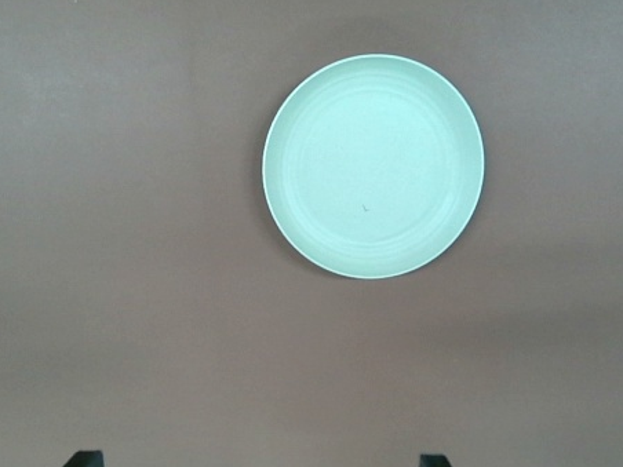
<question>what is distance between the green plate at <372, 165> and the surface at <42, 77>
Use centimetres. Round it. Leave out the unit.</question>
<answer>35</answer>
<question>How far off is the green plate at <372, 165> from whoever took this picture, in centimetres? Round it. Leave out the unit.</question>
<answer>57</answer>
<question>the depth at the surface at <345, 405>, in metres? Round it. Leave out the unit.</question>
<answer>0.62</answer>
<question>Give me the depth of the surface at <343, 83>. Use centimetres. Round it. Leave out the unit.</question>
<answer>55</answer>
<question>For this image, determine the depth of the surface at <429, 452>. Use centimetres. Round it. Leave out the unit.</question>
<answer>63</answer>
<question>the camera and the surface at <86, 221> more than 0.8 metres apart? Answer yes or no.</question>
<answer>no</answer>
